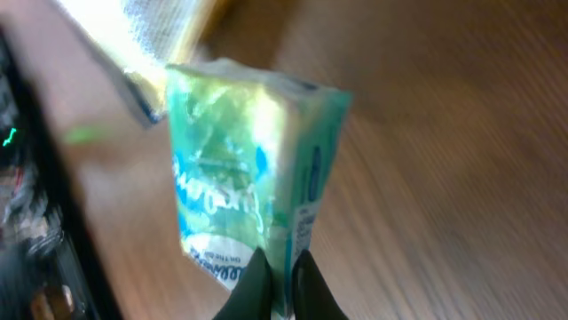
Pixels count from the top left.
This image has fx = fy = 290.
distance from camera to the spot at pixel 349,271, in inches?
Its depth is about 6.5 in.
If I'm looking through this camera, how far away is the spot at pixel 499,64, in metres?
The camera is 0.117 m from the spot at pixel 499,64.
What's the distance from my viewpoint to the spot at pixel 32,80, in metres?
Maybe 0.378 m.
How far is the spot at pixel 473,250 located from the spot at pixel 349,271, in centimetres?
It's about 6.4 cm.
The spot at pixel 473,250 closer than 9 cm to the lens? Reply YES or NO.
NO.
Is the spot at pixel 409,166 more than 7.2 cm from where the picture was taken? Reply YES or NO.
YES.
